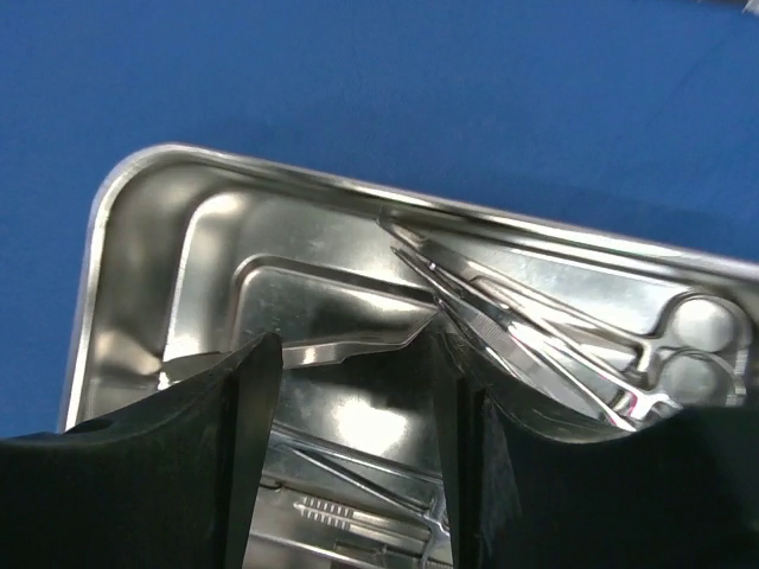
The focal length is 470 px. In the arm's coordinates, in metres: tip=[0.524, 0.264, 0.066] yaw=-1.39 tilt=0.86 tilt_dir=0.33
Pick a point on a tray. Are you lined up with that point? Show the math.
Tray: at (215, 248)
Where the gripper would land if it went straight down: (373, 328)
Error right in the image ≈ -0.066 m
Error up in the image ≈ 0.032 m
Image right, in the arm's axes = (cos(yaw), sin(yaw)) = (cos(-1.39), sin(-1.39)) = (0.180, -0.984)
Image up, in the arm's axes = (-sin(yaw), cos(yaw)) = (0.984, 0.180)
Move = error right × image right + error up × image up = -0.066 × (0.180, -0.984) + 0.032 × (0.984, 0.180) = (0.020, 0.071) m
Goal = tip + move = (0.524, 0.264) + (0.020, 0.071) = (0.544, 0.335) m
Length of the move = √(0.020² + 0.071²) = 0.074 m
Lined up (within 0.02 m)? 0.074 ≥ 0.02, so no
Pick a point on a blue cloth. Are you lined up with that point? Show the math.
Blue cloth: at (599, 113)
Where the gripper would land if it went straight down: (373, 328)
Error right in the image ≈ 0.083 m
Error up in the image ≈ 0.081 m
Image right, in the arm's axes = (cos(yaw), sin(yaw)) = (cos(-1.39), sin(-1.39)) = (0.180, -0.984)
Image up, in the arm's axes = (-sin(yaw), cos(yaw)) = (0.984, 0.180)
Move = error right × image right + error up × image up = 0.083 × (0.180, -0.984) + 0.081 × (0.984, 0.180) = (0.095, -0.067) m
Goal = tip + move = (0.524, 0.264) + (0.095, -0.067) = (0.619, 0.197) m
Length of the move = √(0.095² + (-0.067)²) = 0.116 m
Lined up (within 0.02 m)? 0.116 ≥ 0.02, so no
